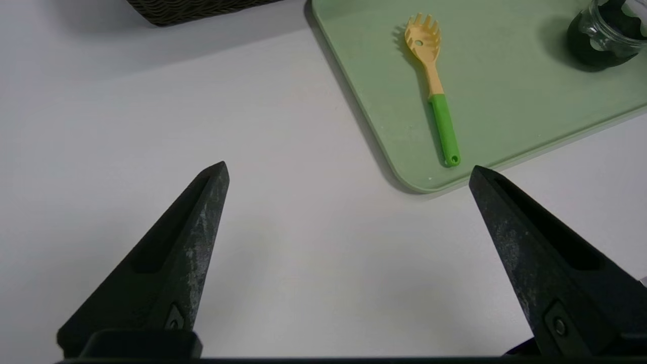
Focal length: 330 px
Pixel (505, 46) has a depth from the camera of 37.6 cm.
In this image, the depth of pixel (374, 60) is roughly 35.2 cm.
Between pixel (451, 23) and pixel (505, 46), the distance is 6.8 cm.
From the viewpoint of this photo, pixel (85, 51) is 32.9 cm away.
